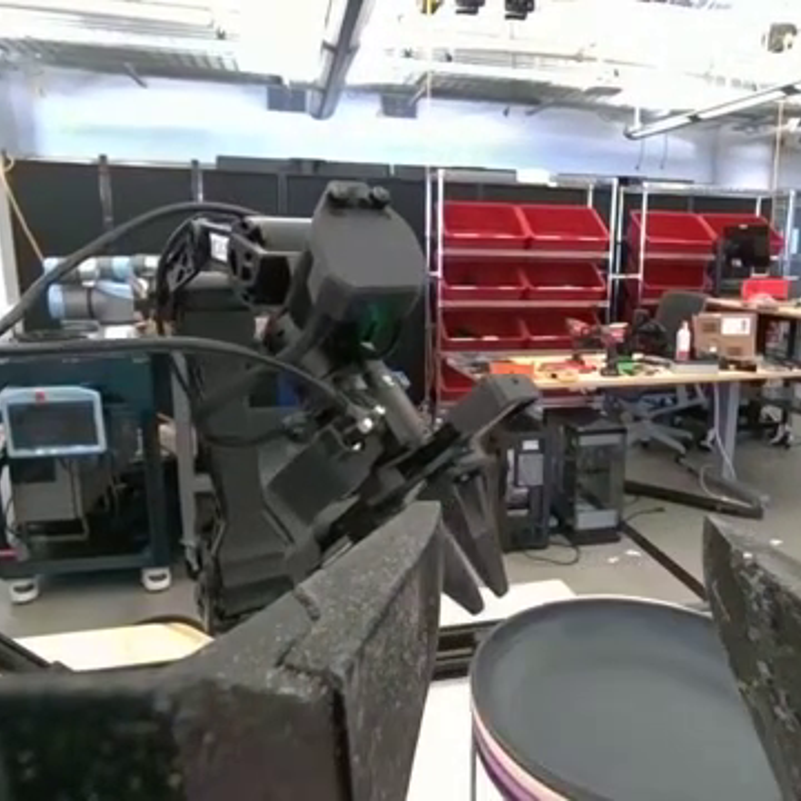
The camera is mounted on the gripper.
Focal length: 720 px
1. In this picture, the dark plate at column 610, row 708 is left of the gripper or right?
right
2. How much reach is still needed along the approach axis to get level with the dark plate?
208 millimeters
